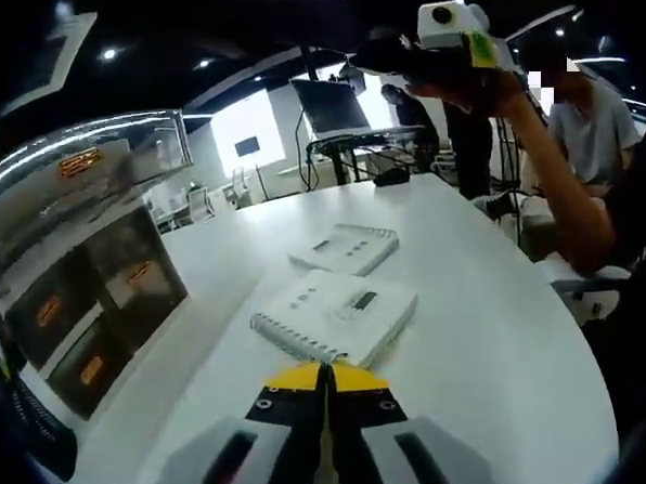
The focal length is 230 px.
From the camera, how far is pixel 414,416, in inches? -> 3.3 in
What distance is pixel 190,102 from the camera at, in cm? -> 334.9 cm
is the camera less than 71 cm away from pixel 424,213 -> yep
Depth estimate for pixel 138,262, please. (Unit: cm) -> 19.3 cm
